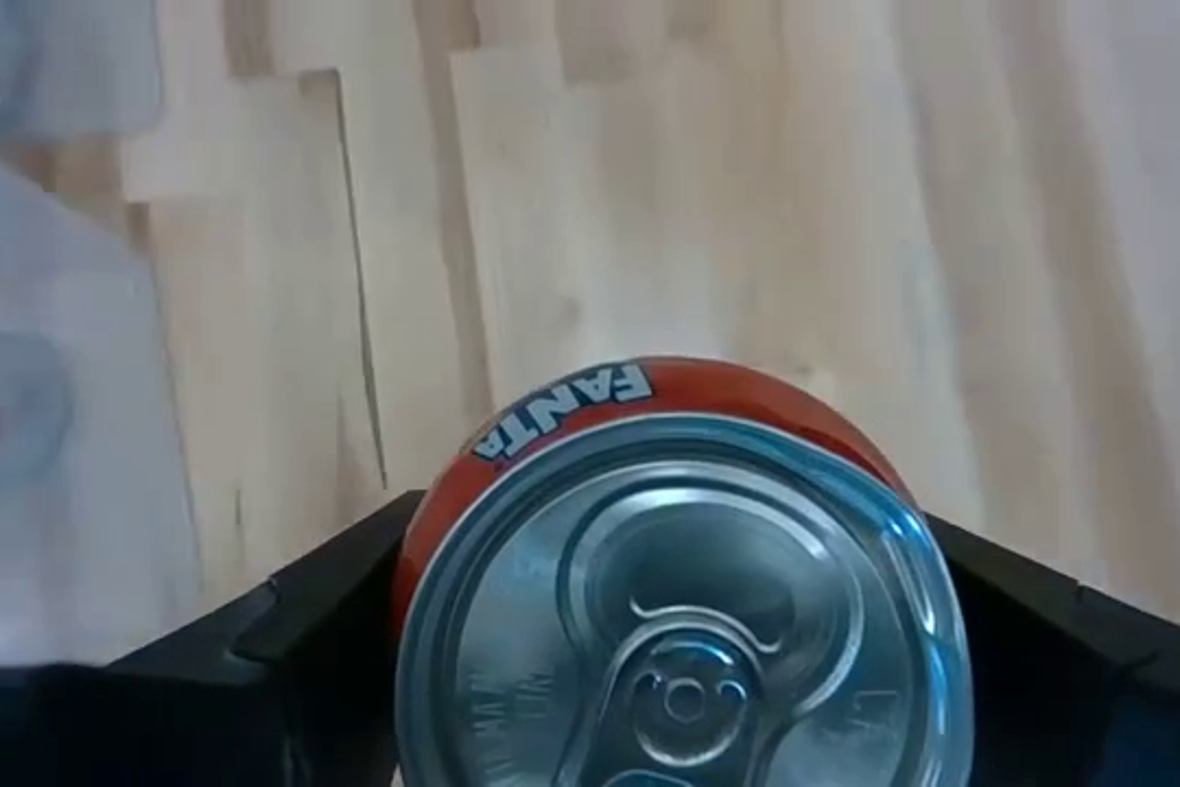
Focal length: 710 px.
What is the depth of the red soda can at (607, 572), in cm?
7.5
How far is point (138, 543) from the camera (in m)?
0.260
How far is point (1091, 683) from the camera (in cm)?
6.2
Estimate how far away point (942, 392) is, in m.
0.272
